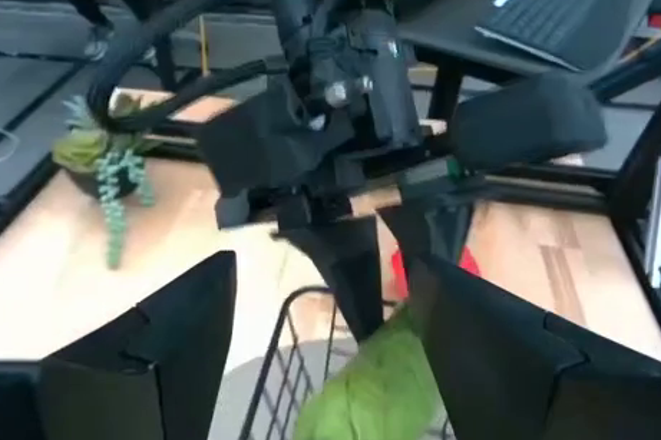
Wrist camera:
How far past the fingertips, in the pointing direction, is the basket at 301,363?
Roughly 248 millimetres
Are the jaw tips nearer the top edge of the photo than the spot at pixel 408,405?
Yes
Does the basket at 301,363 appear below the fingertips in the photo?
Yes
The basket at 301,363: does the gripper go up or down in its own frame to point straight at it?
Down
